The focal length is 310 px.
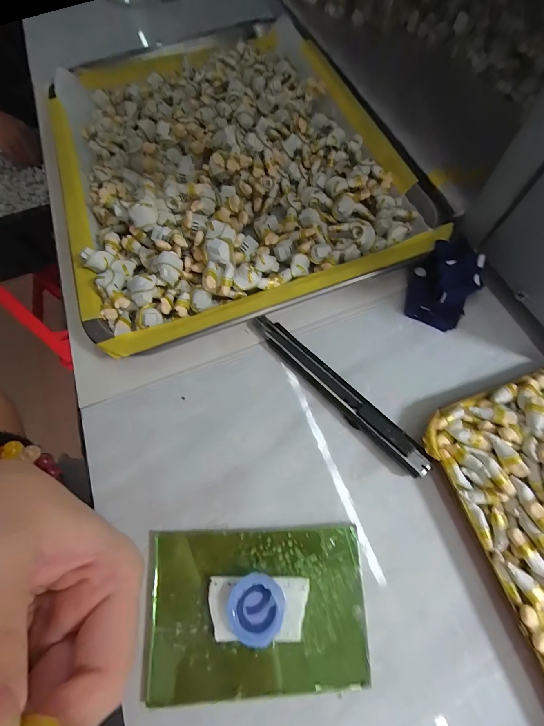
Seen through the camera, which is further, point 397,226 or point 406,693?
point 397,226

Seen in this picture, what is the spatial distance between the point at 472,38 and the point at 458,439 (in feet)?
1.229

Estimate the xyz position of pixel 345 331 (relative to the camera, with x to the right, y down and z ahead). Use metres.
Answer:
(0.049, -0.021, 0.209)

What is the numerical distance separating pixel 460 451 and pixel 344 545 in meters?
0.078

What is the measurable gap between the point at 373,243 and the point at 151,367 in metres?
0.177

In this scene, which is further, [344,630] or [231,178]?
[231,178]

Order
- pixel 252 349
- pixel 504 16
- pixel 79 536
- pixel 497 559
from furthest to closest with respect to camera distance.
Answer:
pixel 504 16, pixel 252 349, pixel 497 559, pixel 79 536

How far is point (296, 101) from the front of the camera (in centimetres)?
28.6

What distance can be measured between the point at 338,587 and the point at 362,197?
0.828ft

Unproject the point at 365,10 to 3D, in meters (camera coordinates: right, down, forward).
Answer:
(0.098, -0.369, 0.328)

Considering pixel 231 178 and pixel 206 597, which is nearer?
pixel 206 597

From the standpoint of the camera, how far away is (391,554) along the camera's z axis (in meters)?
0.161

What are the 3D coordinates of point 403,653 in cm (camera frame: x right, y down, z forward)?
(6.2, 13.6, 14.6)

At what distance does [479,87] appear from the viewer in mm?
275

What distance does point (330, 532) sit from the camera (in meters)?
0.164

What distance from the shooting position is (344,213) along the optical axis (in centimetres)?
23.2

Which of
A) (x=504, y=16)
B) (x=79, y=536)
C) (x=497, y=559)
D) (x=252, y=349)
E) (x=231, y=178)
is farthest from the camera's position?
(x=504, y=16)

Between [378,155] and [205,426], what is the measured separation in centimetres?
25.2

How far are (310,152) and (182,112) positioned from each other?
0.122 meters

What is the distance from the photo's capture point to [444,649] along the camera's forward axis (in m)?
0.145

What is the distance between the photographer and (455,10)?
0.974 feet

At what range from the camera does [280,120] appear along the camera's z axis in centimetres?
27.5

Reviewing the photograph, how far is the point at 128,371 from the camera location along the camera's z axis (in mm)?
208
